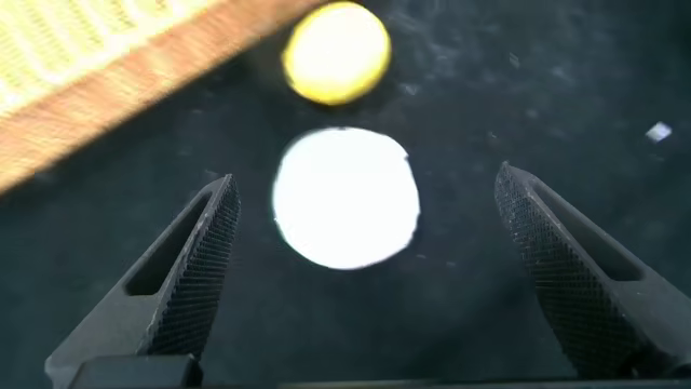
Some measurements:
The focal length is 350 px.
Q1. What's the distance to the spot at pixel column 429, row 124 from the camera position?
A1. Roughly 29.6 centimeters.

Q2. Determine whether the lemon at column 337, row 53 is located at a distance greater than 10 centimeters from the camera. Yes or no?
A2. Yes.

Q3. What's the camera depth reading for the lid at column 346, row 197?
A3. Roughly 25.7 centimeters.

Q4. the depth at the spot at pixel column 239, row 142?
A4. Roughly 27.9 centimeters.

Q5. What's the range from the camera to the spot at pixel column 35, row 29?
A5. Roughly 26.9 centimeters.

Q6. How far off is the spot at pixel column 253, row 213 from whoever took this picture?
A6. Roughly 27.0 centimeters.

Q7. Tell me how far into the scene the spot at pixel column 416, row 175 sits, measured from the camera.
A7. Roughly 28.7 centimeters.

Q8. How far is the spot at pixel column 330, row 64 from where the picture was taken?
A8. Roughly 24.6 centimeters.

